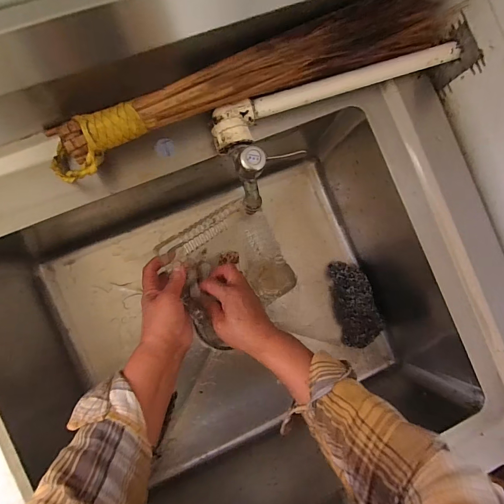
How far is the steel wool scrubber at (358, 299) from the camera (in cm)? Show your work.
Opposite edges: (339, 261), (365, 347)
Actual size ≈ 15.7 cm
Apparent size = √((365 - 339)² + (347 - 261)²) = 90 px
Focal length ≈ 340 px
Depth = focal length · actual size / apparent size = 340 · 15.7 / 90 = 59.3 cm
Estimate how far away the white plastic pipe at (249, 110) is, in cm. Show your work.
Opposite edges: (213, 139), (455, 42)
Actual size ≈ 29.6 cm
Apparent size = √((455 - 213)² + (139 - 42)²) = 261 px
Depth = focal length · actual size / apparent size = 340 · 29.6 / 261 = 38.6 cm
